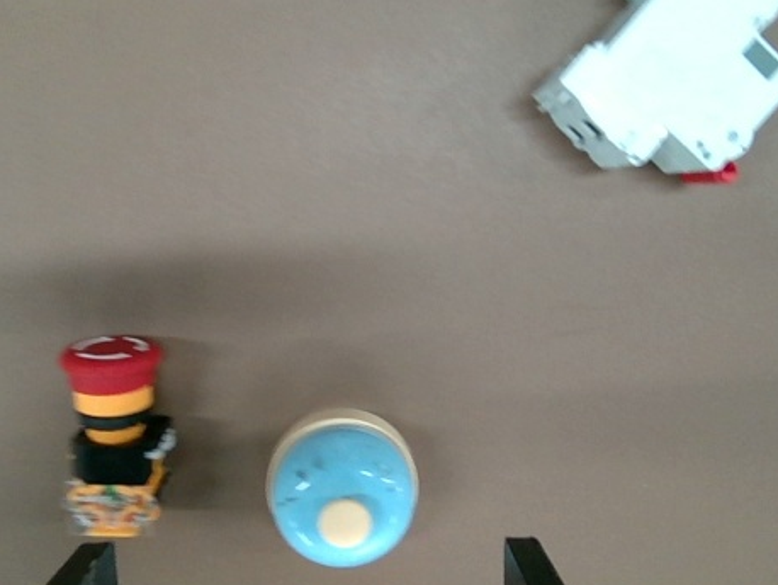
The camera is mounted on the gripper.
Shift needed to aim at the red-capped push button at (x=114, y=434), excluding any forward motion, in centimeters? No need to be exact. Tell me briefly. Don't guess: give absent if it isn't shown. 8 centimetres left and 0 centimetres up.
